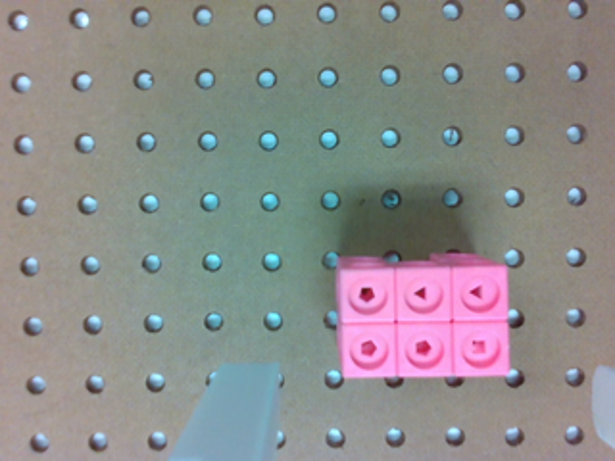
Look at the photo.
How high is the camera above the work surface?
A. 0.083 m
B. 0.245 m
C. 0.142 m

B

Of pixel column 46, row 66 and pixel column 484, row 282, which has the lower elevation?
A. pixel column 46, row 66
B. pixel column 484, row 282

A

